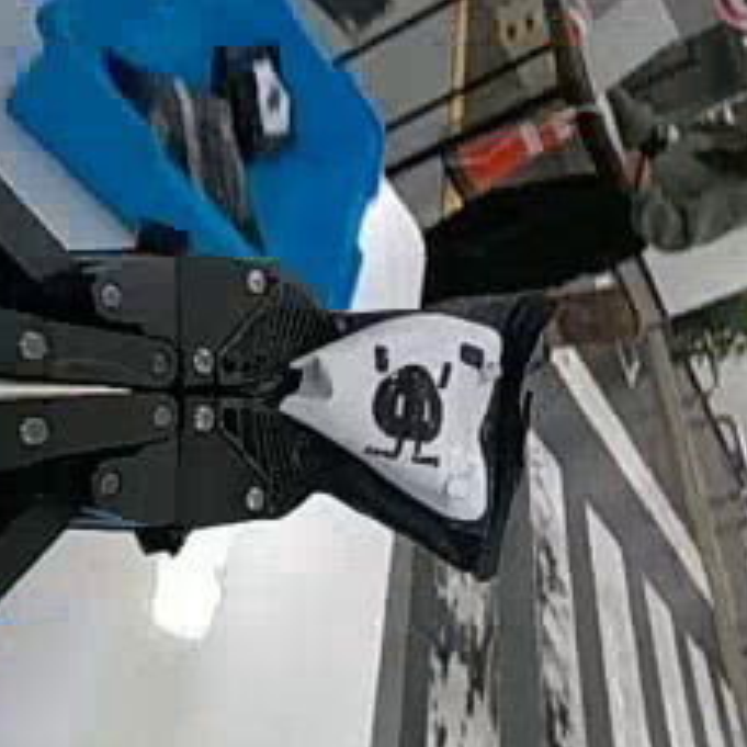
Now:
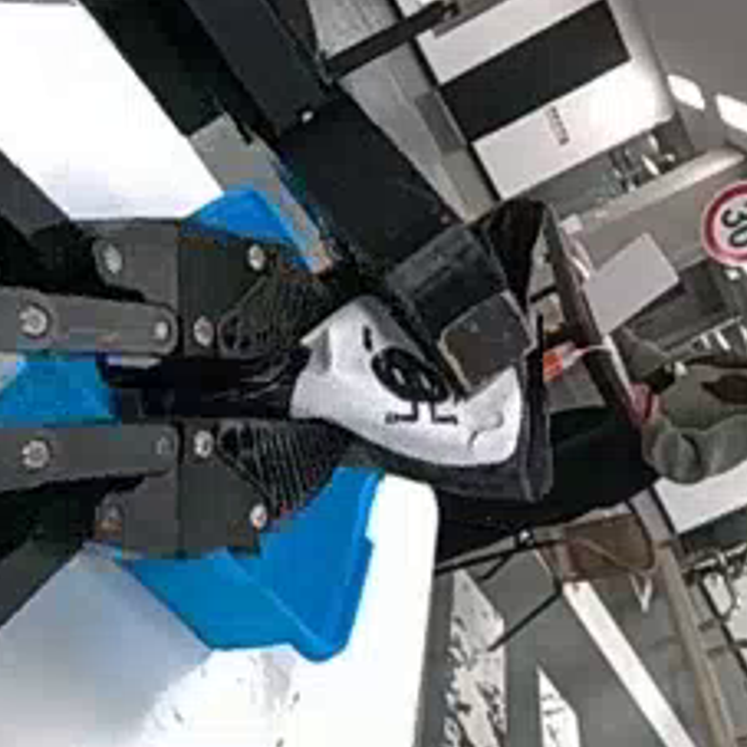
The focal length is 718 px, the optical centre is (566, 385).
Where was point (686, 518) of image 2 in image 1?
[678, 301]
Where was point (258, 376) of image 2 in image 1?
moved
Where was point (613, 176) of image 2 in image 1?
out of view
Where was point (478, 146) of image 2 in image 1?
out of view
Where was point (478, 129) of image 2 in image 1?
out of view
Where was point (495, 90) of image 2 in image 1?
out of view
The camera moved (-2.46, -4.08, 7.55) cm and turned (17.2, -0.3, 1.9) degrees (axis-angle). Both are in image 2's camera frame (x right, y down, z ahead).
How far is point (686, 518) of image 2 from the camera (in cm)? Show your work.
In image 1: (678, 301)
Lens distortion: small
Corrected for the turn = (678, 301) rotated by (-17.2, 0.3, -1.9) degrees = (684, 515)
Parallax in y = 515 - 518 = -3 px, too small to triangulate
Depth by eye ~ 798.5 cm
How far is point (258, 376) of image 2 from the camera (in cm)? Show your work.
In image 1: it moved, so can't triangulate
Depth by eye ~ 16.8 cm
